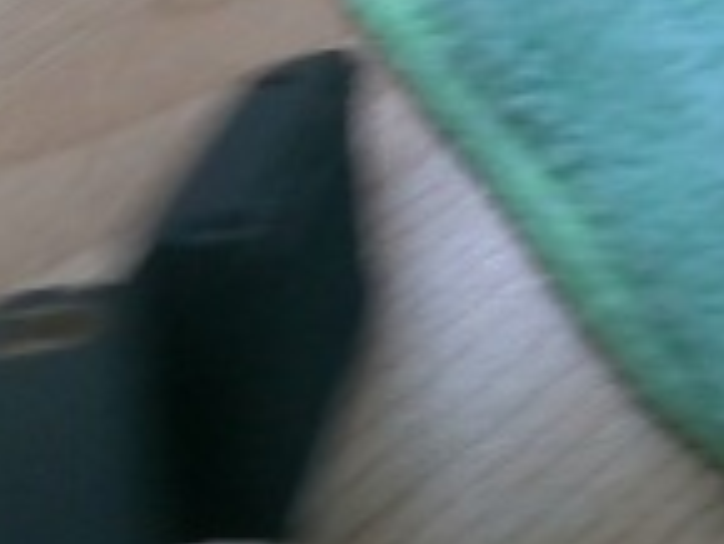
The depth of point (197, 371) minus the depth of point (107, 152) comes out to -4 centimeters.
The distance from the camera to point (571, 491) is 10 centimeters.
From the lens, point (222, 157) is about 8 centimeters away.
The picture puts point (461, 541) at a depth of 10 centimeters.
